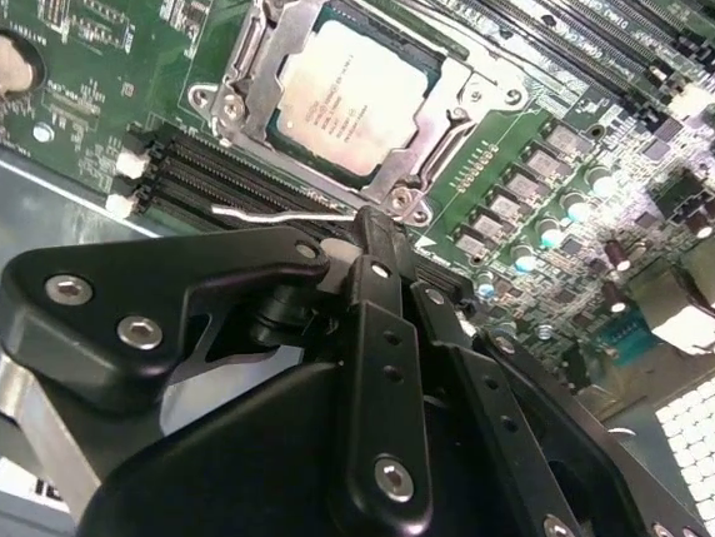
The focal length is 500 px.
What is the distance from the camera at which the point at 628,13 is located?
0.484ft

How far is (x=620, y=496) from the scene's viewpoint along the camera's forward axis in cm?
8.6

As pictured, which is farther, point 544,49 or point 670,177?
point 670,177

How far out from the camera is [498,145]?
0.589 ft

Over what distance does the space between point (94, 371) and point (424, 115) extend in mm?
135

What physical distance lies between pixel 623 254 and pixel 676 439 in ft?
0.239

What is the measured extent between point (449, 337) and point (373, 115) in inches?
3.52

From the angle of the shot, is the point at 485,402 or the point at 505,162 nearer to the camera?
the point at 485,402

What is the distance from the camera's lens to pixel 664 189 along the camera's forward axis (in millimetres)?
184

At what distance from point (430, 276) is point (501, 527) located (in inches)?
5.90

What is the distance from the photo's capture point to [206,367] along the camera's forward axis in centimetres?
9.9

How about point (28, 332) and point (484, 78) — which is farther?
point (484, 78)

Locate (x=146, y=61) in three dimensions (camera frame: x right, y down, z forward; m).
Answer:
(-0.075, -0.073, 0.172)

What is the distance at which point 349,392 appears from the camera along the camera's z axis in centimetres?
7.6

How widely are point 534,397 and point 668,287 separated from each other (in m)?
0.120

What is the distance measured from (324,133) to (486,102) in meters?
0.056

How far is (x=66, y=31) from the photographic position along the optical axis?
6.61 inches

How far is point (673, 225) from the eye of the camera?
0.632 feet

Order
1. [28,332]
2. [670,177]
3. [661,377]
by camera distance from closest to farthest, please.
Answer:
[28,332] < [670,177] < [661,377]

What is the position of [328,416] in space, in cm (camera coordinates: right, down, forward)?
(-0.5, 2.3, 7.7)

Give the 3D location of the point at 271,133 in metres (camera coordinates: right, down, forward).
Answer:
(-0.031, -0.049, 0.179)

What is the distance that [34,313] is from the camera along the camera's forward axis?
6.4 centimetres

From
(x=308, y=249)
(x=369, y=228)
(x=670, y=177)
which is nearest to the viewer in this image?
(x=308, y=249)
